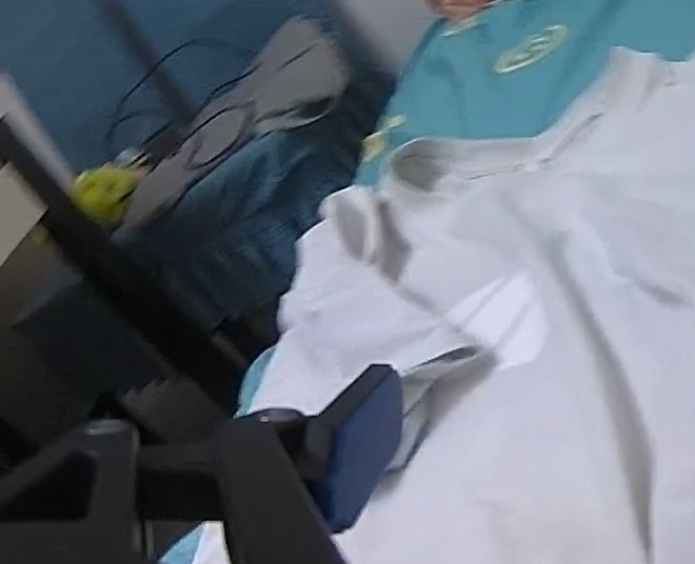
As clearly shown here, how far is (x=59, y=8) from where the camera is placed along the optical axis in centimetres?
139.4

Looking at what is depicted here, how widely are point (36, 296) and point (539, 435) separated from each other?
1250 millimetres

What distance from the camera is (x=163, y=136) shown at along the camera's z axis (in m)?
1.372

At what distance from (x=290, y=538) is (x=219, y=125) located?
1199 millimetres

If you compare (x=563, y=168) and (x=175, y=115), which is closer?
(x=563, y=168)

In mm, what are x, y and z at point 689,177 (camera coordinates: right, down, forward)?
(165, -50, 352)

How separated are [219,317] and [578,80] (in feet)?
2.734

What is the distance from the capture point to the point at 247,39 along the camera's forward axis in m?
1.352

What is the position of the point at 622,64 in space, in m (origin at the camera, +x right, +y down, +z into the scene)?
(0.182, -0.146, 0.488)

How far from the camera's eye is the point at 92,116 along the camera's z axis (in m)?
1.474

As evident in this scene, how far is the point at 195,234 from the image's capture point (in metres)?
1.164

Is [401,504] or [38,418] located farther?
[38,418]

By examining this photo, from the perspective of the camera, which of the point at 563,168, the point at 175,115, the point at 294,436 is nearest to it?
the point at 294,436

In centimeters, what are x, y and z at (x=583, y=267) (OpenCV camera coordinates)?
(11.9, -0.7, 38.3)

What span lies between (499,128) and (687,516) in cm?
42.7

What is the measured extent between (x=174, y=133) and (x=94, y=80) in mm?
233

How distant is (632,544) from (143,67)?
1355 mm

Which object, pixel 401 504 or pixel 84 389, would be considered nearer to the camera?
pixel 401 504

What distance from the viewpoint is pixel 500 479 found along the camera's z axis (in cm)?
32.8

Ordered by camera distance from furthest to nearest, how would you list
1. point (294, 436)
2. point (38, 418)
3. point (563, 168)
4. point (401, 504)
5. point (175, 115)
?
point (38, 418) → point (175, 115) → point (563, 168) → point (401, 504) → point (294, 436)

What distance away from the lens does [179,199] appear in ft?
3.700

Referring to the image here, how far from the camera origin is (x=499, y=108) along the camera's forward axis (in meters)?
0.629

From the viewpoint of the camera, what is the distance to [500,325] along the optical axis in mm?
407
